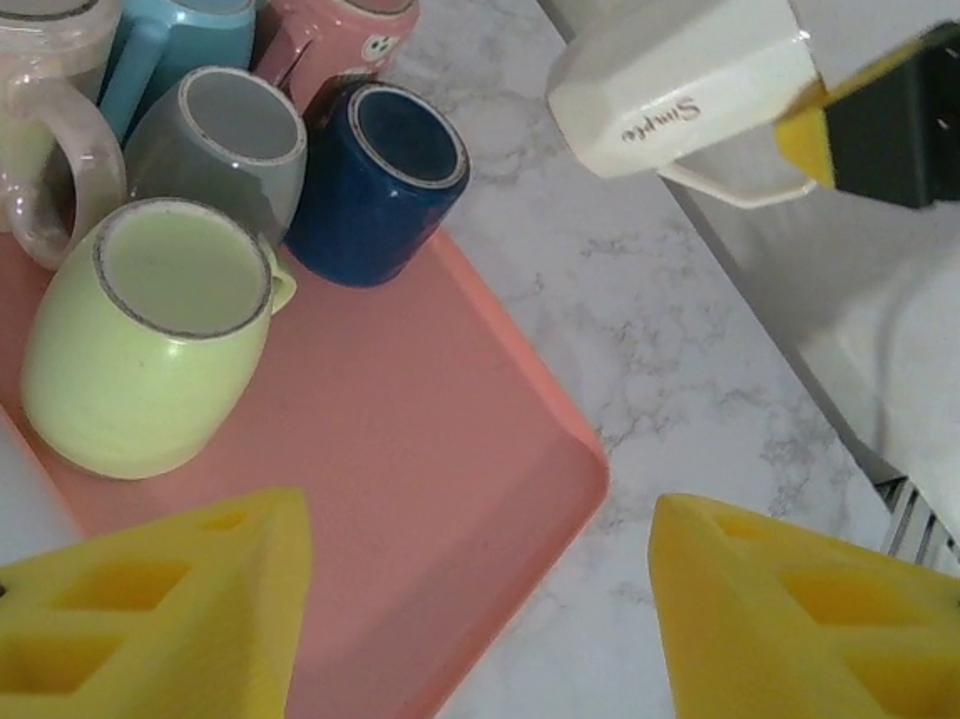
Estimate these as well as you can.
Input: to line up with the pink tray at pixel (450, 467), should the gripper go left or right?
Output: left
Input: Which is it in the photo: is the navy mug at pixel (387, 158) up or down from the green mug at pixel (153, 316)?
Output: up
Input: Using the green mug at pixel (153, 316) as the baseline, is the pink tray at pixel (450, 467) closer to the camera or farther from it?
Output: farther
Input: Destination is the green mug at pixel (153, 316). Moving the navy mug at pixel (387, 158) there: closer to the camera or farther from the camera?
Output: closer
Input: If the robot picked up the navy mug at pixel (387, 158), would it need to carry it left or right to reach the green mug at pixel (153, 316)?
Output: left
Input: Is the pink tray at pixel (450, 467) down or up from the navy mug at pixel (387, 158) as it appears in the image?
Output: down
